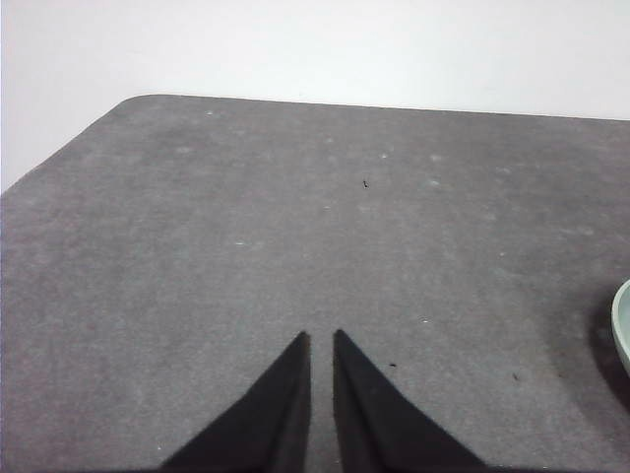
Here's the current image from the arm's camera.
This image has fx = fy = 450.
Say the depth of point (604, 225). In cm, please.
approximately 42.9 centimeters

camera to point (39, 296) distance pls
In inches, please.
approximately 12.0 inches

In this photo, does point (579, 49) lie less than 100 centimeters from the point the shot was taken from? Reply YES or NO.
YES

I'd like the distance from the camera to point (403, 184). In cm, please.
approximately 48.0 centimeters

